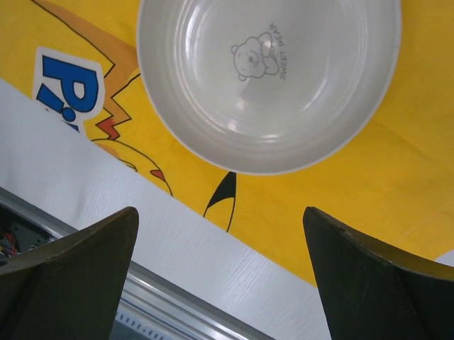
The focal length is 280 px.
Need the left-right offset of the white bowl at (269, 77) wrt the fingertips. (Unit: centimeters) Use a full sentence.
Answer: The arm's lateral step to align the jaws with the white bowl at (269, 77) is 4.1 centimeters to the right.
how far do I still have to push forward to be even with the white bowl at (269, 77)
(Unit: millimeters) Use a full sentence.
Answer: The forward distance from the fingertips along the gripper's pointing direction to the white bowl at (269, 77) is 134 millimeters.
